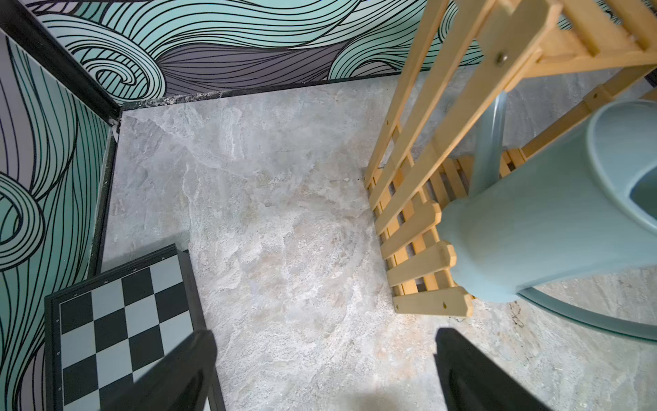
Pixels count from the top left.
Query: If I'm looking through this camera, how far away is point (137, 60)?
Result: 39 cm
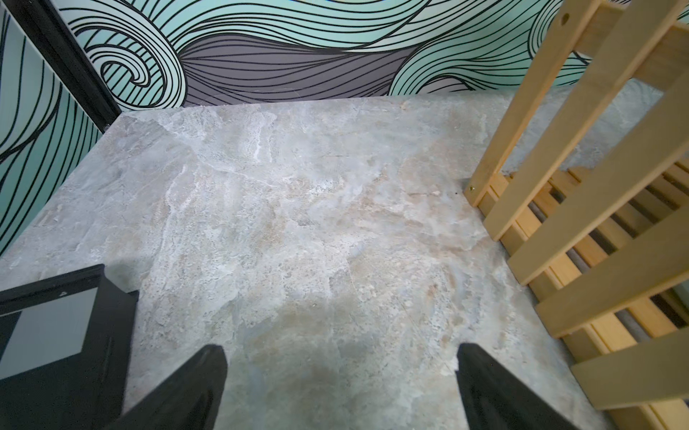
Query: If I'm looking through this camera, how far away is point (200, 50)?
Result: 34 cm
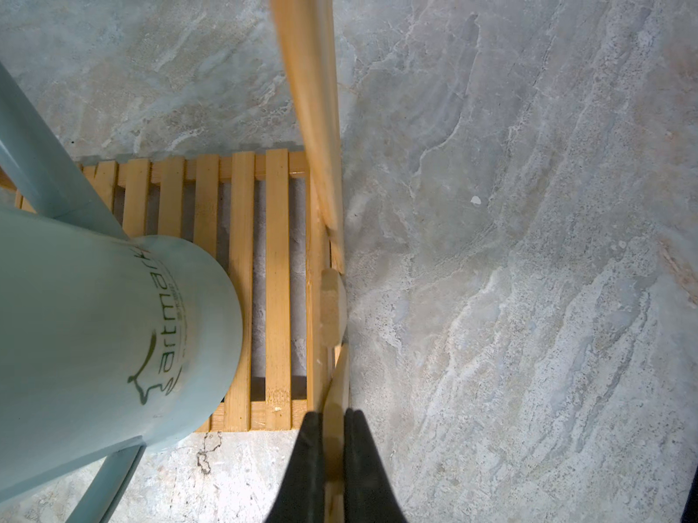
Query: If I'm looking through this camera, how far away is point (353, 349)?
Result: 23 cm
